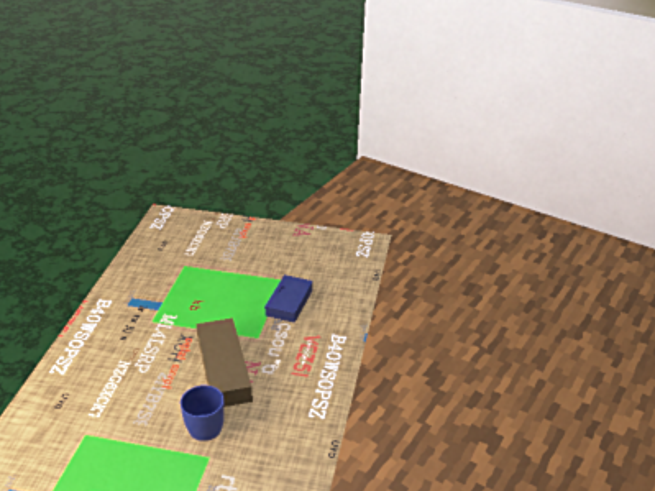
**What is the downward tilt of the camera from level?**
35 deg

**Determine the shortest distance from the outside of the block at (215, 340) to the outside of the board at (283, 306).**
5.7cm

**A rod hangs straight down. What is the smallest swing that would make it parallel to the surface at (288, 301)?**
89 deg

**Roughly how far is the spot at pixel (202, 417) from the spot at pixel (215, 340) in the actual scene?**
16.0cm

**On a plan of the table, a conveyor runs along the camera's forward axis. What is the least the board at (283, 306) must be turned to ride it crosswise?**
72 deg

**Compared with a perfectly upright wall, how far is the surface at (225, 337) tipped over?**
90 deg

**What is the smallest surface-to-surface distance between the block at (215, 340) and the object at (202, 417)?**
0.7cm

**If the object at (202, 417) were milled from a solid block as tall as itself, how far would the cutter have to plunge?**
4.7cm

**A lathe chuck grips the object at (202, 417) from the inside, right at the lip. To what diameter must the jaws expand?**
5.0cm

